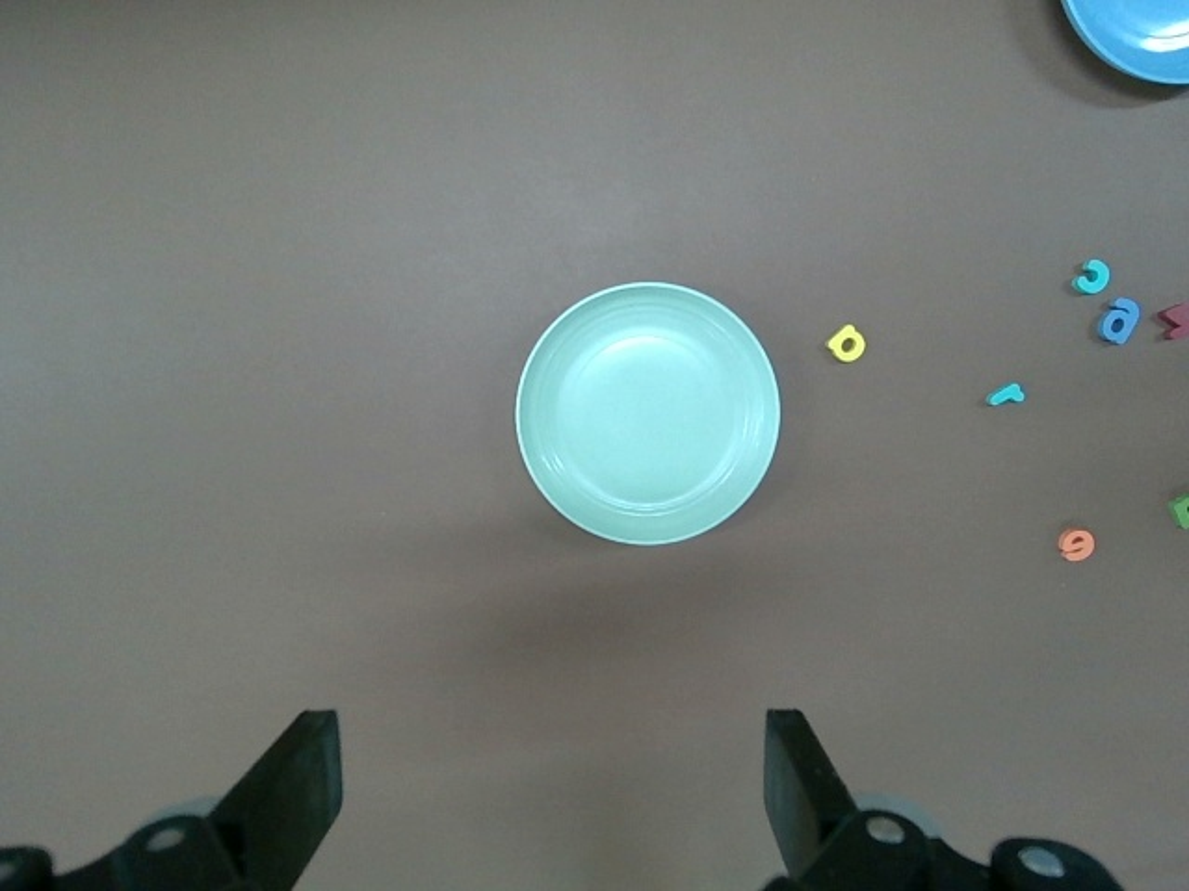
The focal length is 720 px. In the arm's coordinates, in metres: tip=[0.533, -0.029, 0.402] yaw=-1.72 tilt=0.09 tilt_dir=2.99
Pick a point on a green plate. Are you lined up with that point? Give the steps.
Green plate: at (651, 398)
Spot straight below the gripper: (587, 443)
Error right in the image ≈ 0.050 m
Error up in the image ≈ 0.034 m
Image right, in the arm's axes = (cos(yaw), sin(yaw)) = (cos(-1.72), sin(-1.72)) = (-0.149, -0.989)
Image up, in the arm's axes = (-sin(yaw), cos(yaw)) = (0.989, -0.149)
Move = error right * image right + error up * image up = 0.050 * (-0.149, -0.989) + 0.034 * (0.989, -0.149) = (0.026, -0.055) m
Target = tip + move = (0.533, -0.029) + (0.026, -0.055) = (0.559, -0.084) m
Distance to move = sqrt(0.026^2 + (-0.055)^2) = 0.061 m
Lined up (within 0.02 m)? 0.061 >= 0.02, so no
